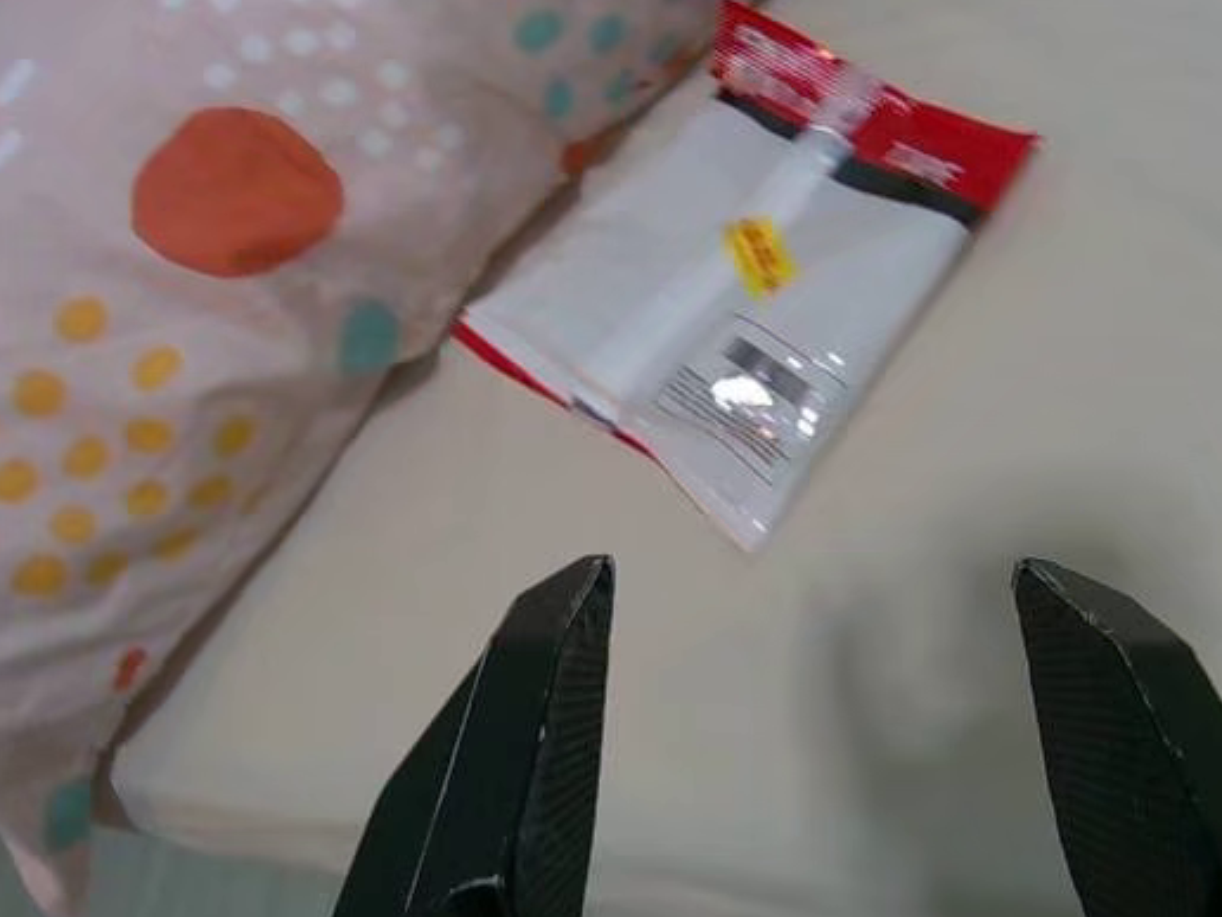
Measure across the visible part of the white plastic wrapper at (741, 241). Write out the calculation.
Physical span: about 15.5 cm
Edge pixels: (613, 427), (858, 72)
Span in pixels = sqrt((858 - 613)^2 + (427 - 72)^2) = 431 px
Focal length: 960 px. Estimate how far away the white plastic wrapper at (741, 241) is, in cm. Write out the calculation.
Distance from the camera = focal length * physical span / span in pixels = 960 * 15.5 / 431 = 34.5 cm
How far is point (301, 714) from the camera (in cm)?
31.9
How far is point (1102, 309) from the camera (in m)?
0.289
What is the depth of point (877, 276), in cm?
31.4
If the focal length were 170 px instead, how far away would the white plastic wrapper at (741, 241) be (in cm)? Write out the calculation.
Distance from the camera = focal length * physical span / span in pixels = 170 * 15.5 / 431 = 6.1 cm
